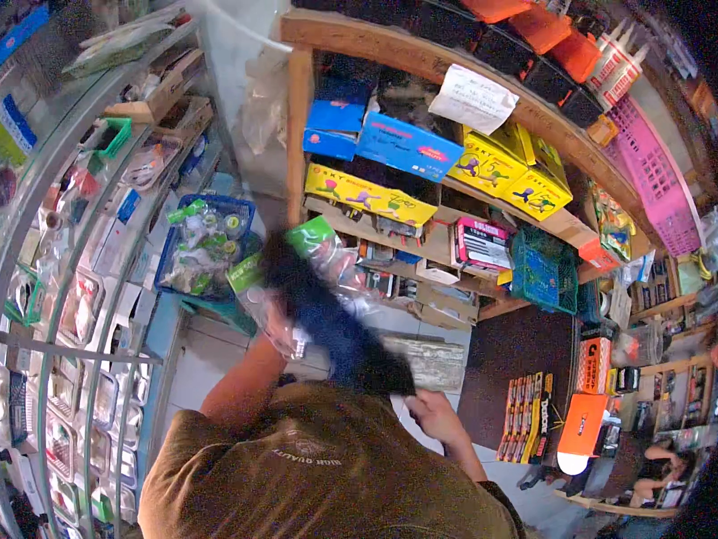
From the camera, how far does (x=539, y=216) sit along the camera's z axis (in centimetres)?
56.6

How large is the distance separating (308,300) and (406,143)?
1.068ft

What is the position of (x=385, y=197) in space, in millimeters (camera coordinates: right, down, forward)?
(65, -169, 632)

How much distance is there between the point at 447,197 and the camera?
892mm

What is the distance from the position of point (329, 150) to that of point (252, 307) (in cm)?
31.9

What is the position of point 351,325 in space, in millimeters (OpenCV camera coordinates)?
(-10, 78, 381)

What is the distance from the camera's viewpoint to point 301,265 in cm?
37.8

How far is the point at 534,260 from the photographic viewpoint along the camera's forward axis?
79.5 centimetres

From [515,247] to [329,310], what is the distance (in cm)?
69.6

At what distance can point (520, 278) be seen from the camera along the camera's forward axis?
2.504ft

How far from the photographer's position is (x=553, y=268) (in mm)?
811

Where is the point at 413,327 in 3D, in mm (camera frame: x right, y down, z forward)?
(281, 291, 1375)

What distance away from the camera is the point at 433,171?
0.51 meters

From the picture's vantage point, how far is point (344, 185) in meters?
0.64

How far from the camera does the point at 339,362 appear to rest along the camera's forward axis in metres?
0.37

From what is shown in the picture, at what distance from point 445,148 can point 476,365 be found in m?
1.17
